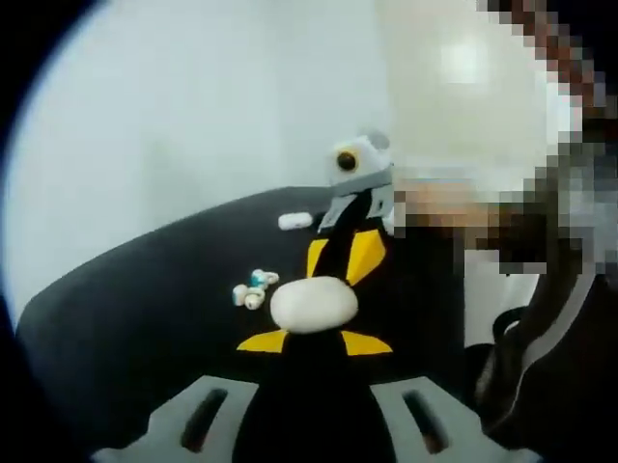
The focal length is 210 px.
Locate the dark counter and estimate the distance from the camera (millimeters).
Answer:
(145, 299), 167 millimeters

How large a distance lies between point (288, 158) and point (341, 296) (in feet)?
2.717

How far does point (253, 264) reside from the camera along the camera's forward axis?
0.785 ft

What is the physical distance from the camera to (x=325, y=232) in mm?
212

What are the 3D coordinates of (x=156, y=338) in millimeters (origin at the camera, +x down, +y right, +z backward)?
(86, -137, -119)

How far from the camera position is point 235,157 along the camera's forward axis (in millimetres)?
674

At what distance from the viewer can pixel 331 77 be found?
24.30 inches

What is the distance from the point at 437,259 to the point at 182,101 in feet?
2.497

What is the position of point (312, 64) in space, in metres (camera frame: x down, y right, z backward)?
(-0.717, -0.014, -0.615)

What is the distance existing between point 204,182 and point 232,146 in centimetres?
17.5

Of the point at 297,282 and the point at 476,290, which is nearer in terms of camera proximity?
the point at 297,282

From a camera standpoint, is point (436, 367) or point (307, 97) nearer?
point (436, 367)

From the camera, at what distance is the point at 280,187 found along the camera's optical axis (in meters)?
0.906

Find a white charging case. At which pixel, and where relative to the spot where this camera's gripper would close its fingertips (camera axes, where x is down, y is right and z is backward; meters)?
(314, 304), offset (-0.008, 0.002, -0.001)

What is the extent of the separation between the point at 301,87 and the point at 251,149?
1.134 feet

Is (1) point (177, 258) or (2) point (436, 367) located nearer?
(2) point (436, 367)

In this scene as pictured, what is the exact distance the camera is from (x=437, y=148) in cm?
55.4

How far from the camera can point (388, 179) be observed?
21.9 cm

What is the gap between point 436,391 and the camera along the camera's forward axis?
4.6 centimetres
